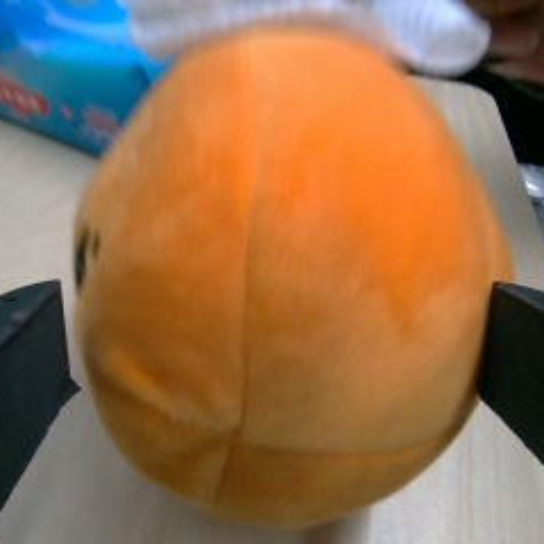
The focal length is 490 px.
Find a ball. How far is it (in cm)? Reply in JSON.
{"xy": [282, 282], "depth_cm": 7.7}
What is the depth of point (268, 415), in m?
0.076
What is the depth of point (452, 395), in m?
0.088
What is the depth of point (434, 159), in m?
0.083
